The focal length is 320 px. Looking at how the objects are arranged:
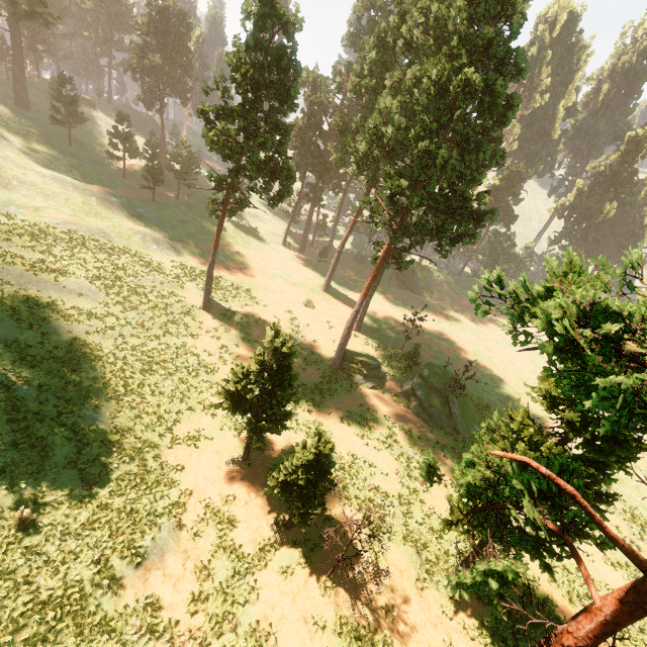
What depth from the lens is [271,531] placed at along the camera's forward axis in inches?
623

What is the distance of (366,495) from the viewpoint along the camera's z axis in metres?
19.5

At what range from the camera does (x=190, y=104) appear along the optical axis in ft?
243

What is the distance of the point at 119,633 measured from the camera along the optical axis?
11008mm

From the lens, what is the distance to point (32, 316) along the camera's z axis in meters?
20.6

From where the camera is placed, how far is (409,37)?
91.6 feet

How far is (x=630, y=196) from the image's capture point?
230 feet

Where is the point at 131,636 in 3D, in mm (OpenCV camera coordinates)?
(-6551, 10700, 11062)

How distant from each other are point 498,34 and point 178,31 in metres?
56.9

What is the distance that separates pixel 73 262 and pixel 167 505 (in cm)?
2205

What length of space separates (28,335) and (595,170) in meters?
89.3

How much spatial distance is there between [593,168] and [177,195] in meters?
77.6

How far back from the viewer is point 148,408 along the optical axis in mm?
20000

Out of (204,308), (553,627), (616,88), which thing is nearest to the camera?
(553,627)

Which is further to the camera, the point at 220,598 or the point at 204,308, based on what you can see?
the point at 204,308

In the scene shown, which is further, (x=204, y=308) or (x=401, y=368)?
(x=401, y=368)

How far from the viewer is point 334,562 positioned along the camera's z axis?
1509cm

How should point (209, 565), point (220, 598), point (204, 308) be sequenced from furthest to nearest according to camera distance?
1. point (204, 308)
2. point (209, 565)
3. point (220, 598)

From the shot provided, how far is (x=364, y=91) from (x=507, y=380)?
122ft

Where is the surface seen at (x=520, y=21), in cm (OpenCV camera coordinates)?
(1093, -1678, 1798)

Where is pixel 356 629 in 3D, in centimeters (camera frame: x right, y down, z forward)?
(132, 1227, 1298)

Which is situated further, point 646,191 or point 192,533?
point 646,191

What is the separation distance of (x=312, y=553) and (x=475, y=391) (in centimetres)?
2773
